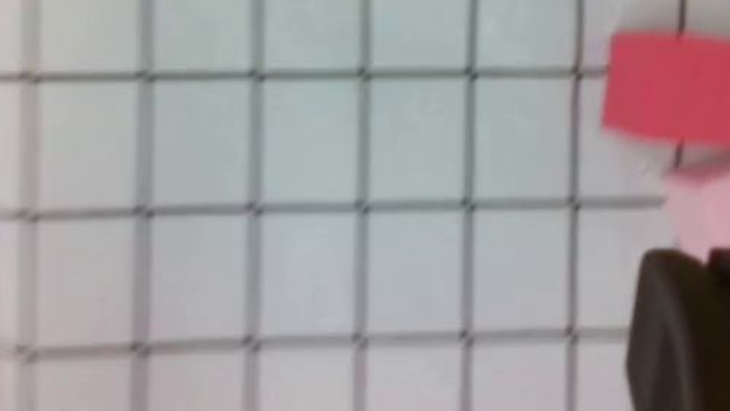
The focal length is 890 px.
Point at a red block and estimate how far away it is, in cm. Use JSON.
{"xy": [677, 87], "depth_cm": 30.7}
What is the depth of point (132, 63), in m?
0.327
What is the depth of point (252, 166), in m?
0.332
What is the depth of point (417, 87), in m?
0.335
